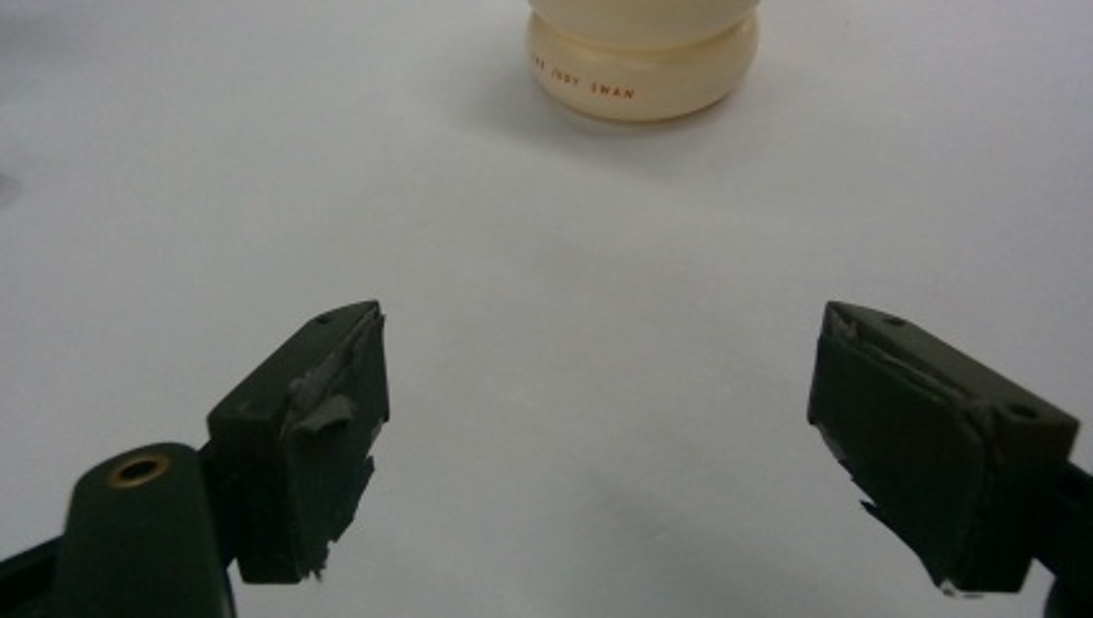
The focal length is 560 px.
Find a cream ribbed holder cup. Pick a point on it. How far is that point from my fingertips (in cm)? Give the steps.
Where the fingertips would meet: at (589, 341), depth ≈ 11.2 cm
Cream ribbed holder cup: at (640, 60), depth ≈ 21.7 cm
Ahead = object depth − fingertip depth = 21.7 − 11.2 = 10.5 cm
Right of the fingertips ≈ 2.8 cm
Down from the fingertips ≈ -10.3 cm
Straight-line distance = √(ahead² + right² + down²) = √(10.5² + 2.8² + (-10.3)²) = 15.0 cm
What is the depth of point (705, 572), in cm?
13.8
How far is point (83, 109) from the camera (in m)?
0.289
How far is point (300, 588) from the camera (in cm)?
14.2
